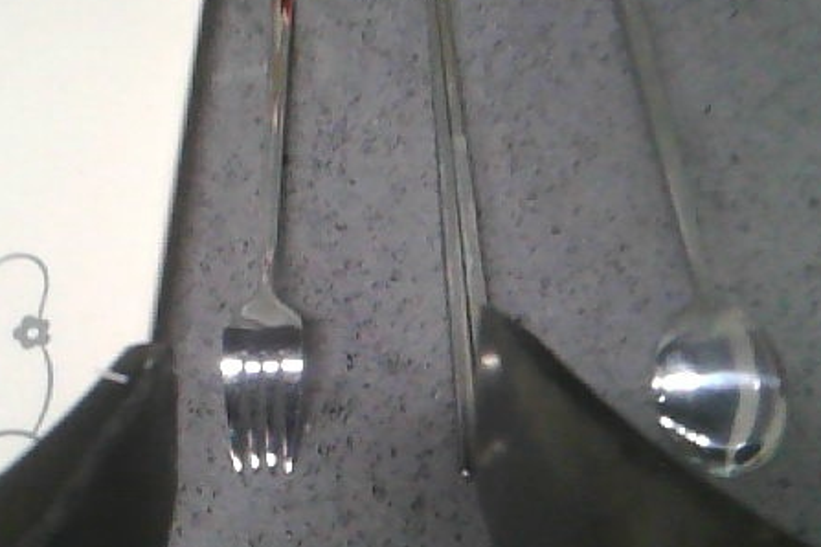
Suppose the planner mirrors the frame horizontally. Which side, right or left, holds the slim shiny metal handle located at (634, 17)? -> Left
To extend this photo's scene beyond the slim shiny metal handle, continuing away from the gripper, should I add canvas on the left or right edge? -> Right
